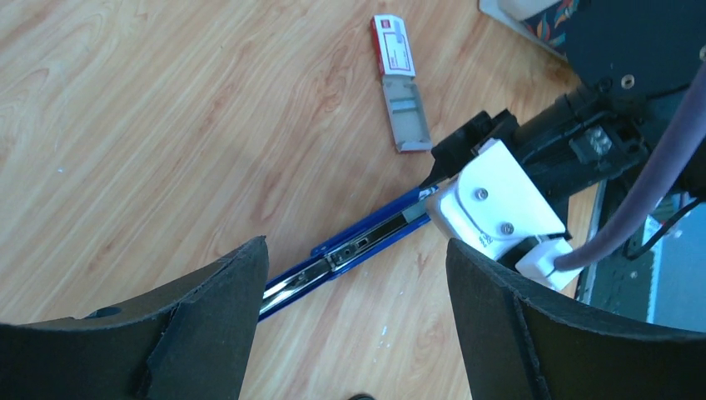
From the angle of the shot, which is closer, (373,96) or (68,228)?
(68,228)

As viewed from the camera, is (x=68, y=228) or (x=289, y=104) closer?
(x=68, y=228)

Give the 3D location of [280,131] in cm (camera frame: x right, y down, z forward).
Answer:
(-7.3, -6.7, 33.3)

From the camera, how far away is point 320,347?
12.02 inches

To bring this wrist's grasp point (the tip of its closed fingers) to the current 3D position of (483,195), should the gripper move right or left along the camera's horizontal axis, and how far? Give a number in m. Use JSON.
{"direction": "right", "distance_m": 0.058}

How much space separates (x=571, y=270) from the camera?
0.142m

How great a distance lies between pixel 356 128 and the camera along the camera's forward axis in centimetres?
36.4

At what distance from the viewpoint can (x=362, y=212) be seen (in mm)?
347

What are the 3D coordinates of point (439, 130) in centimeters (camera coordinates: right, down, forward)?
(8.9, -8.2, 40.4)

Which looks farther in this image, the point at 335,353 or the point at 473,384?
the point at 335,353

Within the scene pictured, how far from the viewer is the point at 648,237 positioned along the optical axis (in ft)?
1.570

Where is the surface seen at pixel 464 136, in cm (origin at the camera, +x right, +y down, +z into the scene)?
(7.1, -4.6, 24.6)

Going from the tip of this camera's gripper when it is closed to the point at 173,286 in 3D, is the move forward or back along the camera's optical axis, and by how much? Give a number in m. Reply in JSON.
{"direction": "back", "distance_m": 0.057}

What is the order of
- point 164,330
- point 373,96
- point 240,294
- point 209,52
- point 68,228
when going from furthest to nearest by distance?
point 373,96, point 209,52, point 68,228, point 240,294, point 164,330

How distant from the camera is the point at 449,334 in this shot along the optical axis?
35.3cm

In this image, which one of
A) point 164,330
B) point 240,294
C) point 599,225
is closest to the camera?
point 164,330

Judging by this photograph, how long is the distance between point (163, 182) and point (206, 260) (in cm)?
7.1

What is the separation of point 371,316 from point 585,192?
344 mm

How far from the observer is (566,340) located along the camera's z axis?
65 mm

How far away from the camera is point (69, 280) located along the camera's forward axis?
0.822 feet

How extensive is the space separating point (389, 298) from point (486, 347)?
0.240m

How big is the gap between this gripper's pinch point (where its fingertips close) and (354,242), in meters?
0.160

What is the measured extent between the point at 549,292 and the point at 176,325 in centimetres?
8.9

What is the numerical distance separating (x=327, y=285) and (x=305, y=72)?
207mm

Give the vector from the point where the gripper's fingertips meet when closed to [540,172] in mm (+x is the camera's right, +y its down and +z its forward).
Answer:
(111, -36, 67)

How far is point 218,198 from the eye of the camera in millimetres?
300

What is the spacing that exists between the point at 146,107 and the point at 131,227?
10.0 cm
